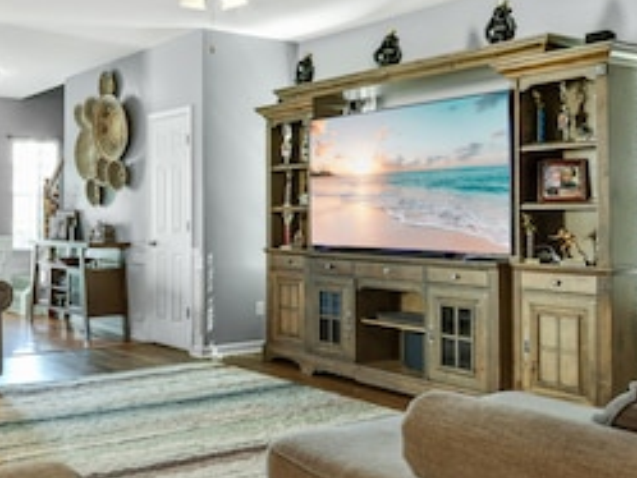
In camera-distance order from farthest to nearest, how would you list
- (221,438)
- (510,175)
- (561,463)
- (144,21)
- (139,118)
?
(139,118)
(144,21)
(510,175)
(221,438)
(561,463)

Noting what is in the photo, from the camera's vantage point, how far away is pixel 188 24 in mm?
5770

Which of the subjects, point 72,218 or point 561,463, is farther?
point 72,218

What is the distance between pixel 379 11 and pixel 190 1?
241cm

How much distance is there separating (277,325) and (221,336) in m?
0.54

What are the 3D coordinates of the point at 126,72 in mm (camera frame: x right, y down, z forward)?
(-1773, -1539, 6783)

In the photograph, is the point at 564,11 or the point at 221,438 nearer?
the point at 221,438

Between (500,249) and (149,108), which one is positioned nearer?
(500,249)

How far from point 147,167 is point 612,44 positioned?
374 cm

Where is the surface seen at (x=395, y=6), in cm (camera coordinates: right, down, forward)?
(49, -164, 556)

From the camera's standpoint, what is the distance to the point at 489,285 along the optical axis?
467 cm

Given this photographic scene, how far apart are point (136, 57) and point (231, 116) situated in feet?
4.09

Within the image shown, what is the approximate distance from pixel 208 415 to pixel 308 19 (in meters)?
3.10

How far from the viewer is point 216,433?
3834mm

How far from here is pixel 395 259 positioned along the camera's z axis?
5102mm

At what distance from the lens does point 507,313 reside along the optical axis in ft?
15.5

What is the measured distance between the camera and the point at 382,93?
566 cm

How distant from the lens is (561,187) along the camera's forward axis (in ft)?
15.2

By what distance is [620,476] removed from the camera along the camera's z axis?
1512mm

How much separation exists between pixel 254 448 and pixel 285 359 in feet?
7.31

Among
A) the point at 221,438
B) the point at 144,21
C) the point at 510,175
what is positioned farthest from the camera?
the point at 144,21

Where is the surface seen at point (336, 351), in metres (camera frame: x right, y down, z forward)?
(0.08, 0.76, 5.37)

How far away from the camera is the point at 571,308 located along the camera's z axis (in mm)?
4441
